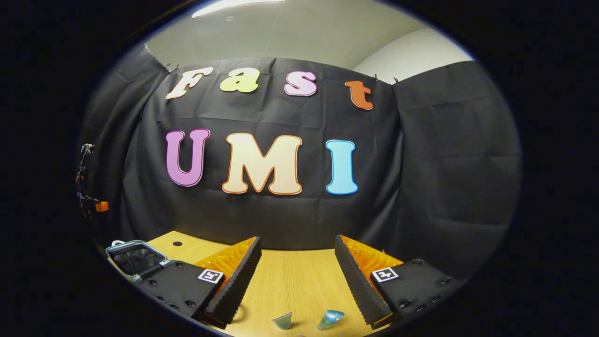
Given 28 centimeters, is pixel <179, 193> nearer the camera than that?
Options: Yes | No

No

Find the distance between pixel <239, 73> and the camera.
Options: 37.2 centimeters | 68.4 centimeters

68.4 centimeters

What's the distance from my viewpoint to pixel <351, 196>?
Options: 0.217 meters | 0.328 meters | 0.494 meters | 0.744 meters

0.744 meters

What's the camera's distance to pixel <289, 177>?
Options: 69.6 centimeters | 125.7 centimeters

69.6 centimeters

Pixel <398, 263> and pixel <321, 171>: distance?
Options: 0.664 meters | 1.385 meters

0.664 meters

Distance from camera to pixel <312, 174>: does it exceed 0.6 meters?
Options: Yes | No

Yes

